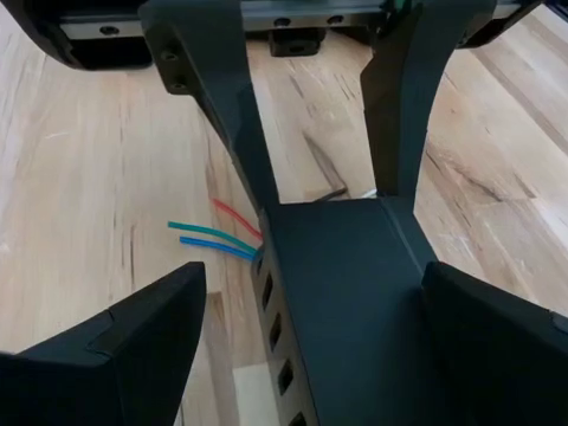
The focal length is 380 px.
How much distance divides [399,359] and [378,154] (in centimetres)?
8.5

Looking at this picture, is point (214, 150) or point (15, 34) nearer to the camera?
point (214, 150)

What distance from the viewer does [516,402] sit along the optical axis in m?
0.07

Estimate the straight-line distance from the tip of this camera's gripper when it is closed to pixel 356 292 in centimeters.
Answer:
1.6

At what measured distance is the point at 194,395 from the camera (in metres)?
0.11

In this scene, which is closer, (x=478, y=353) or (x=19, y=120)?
(x=478, y=353)

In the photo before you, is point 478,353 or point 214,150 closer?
point 478,353

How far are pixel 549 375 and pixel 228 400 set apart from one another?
8.2 cm

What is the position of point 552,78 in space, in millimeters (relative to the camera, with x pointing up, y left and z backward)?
(86, -171, -241)

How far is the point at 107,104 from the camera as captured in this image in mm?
183

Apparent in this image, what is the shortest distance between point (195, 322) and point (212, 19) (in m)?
0.09

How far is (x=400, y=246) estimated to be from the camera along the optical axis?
13.1 centimetres

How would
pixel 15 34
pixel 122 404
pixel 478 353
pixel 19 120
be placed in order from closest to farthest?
1. pixel 122 404
2. pixel 478 353
3. pixel 19 120
4. pixel 15 34

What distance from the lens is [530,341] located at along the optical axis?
6.7 centimetres

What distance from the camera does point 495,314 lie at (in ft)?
0.25

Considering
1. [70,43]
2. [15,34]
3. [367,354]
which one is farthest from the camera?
[15,34]

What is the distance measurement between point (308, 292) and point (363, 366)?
0.087 feet

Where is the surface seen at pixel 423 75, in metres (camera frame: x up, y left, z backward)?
(0.051, -0.052, -0.142)

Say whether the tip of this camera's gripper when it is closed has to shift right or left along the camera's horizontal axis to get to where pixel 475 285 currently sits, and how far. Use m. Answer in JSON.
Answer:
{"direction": "right", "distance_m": 0.034}

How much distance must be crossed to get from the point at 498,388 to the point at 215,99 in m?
0.11

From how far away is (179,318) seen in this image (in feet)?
0.28

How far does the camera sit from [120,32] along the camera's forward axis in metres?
0.13

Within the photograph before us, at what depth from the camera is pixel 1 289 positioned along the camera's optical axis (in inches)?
4.87

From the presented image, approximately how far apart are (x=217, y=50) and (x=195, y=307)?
0.08 metres

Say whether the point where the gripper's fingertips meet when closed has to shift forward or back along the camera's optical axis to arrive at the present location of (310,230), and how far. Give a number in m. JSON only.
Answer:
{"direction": "forward", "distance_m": 0.024}

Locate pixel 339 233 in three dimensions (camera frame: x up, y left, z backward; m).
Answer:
(-0.007, -0.019, -0.133)

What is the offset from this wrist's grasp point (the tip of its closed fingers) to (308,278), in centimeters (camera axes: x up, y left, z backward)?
(-0.1, 0.3, -1.1)
